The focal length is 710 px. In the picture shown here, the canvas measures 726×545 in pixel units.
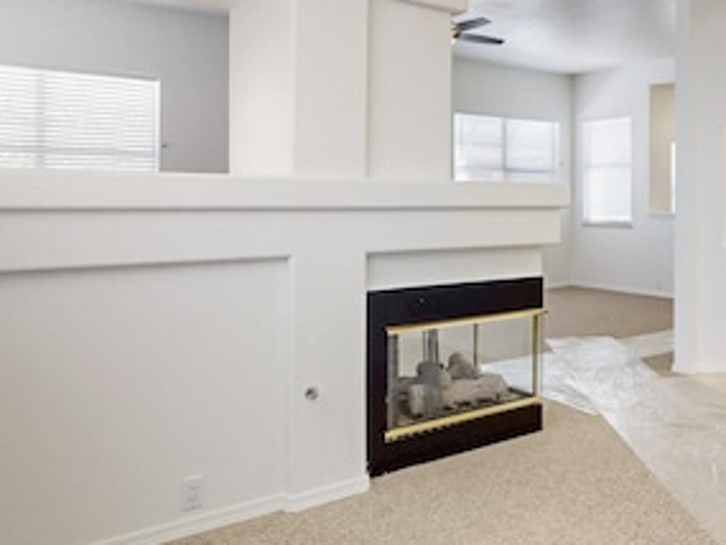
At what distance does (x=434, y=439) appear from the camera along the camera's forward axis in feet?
11.4

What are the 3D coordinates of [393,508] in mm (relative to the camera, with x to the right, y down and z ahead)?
(144, 938, 2982)

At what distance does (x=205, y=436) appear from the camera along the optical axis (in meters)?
2.85

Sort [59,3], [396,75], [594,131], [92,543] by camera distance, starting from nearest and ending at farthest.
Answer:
[92,543]
[396,75]
[59,3]
[594,131]

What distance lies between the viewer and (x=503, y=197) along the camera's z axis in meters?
3.45

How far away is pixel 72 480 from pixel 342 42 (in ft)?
6.34

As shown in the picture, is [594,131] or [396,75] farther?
[594,131]

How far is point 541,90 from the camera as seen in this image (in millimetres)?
9474

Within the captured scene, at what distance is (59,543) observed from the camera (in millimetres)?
2632

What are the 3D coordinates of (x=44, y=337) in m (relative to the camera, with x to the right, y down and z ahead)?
(-1.04, 0.20, 2.54)

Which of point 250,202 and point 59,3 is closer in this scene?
point 250,202

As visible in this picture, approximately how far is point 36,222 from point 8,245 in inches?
4.2

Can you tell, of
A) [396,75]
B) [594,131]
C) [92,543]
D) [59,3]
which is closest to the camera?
[92,543]

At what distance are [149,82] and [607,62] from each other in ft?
18.7

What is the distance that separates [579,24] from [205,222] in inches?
221

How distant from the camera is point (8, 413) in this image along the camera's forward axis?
2.51 meters

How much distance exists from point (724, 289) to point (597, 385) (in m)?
1.28

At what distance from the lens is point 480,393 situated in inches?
143

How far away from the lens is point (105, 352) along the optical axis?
8.67 feet

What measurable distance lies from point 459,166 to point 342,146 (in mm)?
6178

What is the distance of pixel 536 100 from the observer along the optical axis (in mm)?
9446

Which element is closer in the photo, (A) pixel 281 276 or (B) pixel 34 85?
(A) pixel 281 276

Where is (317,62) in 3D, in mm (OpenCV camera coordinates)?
(-181, -891, 2945)
